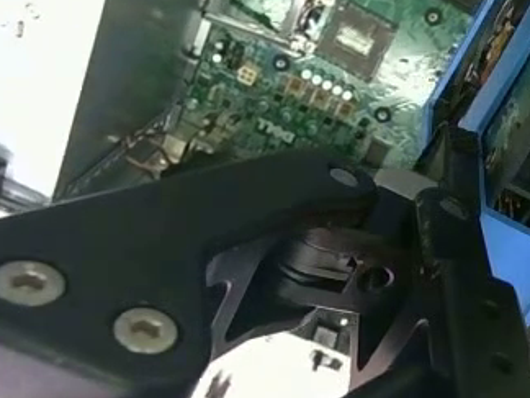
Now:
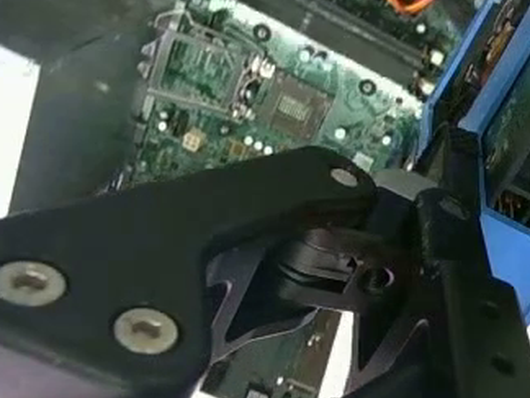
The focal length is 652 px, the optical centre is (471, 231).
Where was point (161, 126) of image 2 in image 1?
[215, 59]
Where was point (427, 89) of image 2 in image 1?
hidden
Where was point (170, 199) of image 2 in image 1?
on the gripper
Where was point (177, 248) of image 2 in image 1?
on the gripper
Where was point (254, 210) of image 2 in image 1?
on the gripper
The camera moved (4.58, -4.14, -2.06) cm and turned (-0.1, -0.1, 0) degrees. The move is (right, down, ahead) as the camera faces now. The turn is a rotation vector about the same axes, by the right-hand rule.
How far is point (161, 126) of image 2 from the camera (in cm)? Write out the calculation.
Match in image 1: (215, 59)
Lens distortion: small
Corrected for the turn = (215, 59) rotated by (0.1, 0.1, 0) degrees = (216, 58)
Parallax in y = 58 − 126 = -68 px
Pixels from centre = 58 − 231 = -173 px
Depth = (focal length × move down − pixels from centre × move ahead) ÷ parallax = (652 × (-4.14) − (-173) × (-2.06)) ÷ (-68) = (-2699.28 − 356.38) ÷ (-68) = -3055.66 ÷ (-68) = 44.9 cm
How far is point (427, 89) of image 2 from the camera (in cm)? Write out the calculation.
Match in image 1: hidden, so can't triangulate
Depth ≈ 41.4 cm
